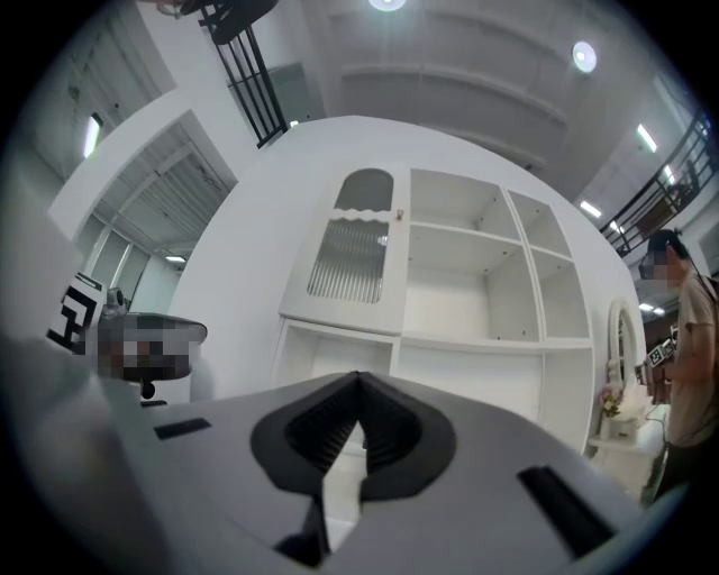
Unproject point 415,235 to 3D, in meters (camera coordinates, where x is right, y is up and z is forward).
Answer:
(0.171, 0.164, 0.506)

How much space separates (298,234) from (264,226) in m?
0.261

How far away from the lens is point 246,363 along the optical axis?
597 mm

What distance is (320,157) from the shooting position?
1152 millimetres

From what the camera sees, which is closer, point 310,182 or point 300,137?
point 310,182

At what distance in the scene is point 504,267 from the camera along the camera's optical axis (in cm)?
50.9

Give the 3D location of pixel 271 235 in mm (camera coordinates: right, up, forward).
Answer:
(-494, 289, 852)

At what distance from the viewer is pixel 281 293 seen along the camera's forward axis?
2.321 feet

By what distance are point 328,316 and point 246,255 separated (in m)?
0.748

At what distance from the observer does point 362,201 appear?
510mm

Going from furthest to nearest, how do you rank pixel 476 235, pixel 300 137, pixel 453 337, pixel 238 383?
pixel 300 137, pixel 238 383, pixel 476 235, pixel 453 337

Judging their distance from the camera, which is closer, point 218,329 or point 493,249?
point 493,249

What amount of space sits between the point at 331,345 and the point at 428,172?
0.777m

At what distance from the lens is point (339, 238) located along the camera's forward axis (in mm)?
460

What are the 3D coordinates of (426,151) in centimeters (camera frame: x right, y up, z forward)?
(52.8, 110.1, 109.9)

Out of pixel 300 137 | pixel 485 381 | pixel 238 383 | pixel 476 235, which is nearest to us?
pixel 476 235

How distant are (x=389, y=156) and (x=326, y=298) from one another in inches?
49.29

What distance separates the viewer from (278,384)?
356mm

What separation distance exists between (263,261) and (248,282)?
0.426ft

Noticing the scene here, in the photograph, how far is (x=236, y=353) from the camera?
0.616 m

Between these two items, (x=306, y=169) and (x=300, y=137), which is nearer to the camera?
(x=306, y=169)

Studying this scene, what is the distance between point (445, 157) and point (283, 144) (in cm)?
163.3

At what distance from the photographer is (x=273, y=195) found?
100.2 centimetres
